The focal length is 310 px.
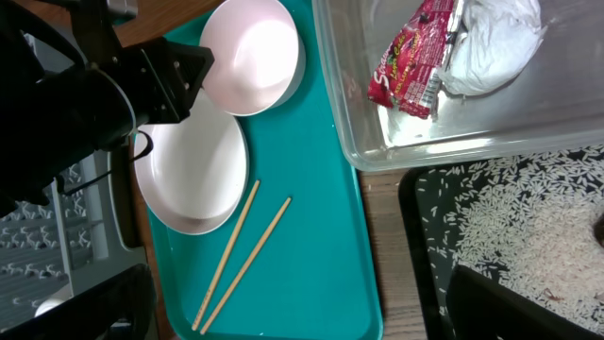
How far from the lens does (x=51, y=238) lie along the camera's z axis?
0.510 metres

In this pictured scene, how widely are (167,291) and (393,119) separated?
0.383m

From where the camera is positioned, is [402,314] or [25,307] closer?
[402,314]

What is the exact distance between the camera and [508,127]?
25.8 centimetres

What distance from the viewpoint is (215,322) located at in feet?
1.355

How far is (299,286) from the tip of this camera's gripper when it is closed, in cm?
27.9

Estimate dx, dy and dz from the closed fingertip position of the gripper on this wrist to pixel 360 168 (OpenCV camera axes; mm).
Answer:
(42, -35, 116)

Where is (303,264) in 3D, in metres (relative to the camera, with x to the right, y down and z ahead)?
(0.005, 0.110, 0.351)

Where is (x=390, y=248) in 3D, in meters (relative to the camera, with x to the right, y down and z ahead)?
(0.091, 0.080, 0.307)

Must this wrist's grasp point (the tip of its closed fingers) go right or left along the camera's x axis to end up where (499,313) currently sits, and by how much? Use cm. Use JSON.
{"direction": "right", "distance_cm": 4.7}

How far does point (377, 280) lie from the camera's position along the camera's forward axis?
0.315 meters

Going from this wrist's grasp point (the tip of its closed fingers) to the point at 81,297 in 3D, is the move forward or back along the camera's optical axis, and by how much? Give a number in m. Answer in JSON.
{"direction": "back", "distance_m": 0.026}

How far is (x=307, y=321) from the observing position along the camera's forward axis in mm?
354

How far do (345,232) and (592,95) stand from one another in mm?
234

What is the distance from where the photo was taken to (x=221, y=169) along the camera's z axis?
38.8 cm

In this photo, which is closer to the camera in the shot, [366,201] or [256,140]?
[366,201]

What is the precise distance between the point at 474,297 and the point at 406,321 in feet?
0.859

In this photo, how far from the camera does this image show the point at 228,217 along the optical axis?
0.374 metres

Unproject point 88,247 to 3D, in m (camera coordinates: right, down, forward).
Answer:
(-0.279, 0.105, 0.401)

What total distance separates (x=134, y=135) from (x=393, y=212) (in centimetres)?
37.7

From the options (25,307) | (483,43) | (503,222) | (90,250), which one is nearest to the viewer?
(483,43)

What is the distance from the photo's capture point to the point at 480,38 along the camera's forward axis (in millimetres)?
227

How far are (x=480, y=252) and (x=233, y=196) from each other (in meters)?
0.271

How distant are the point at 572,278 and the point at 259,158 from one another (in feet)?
1.017

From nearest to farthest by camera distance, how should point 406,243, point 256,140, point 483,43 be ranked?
point 483,43 < point 406,243 < point 256,140

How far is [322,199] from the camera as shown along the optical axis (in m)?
0.335

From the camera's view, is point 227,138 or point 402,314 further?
point 227,138
